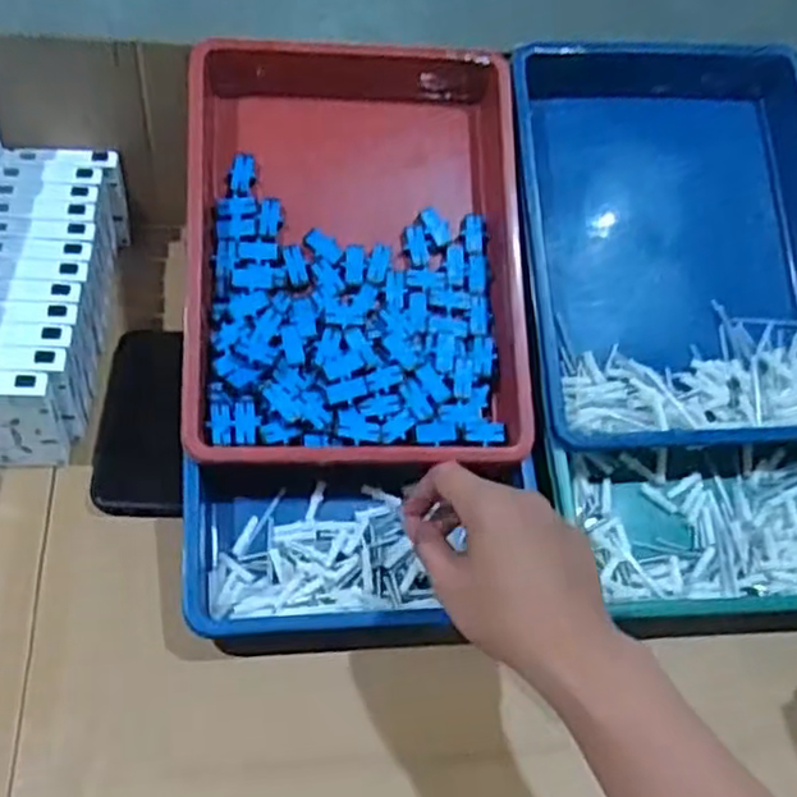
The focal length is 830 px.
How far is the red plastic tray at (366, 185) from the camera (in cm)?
59.2
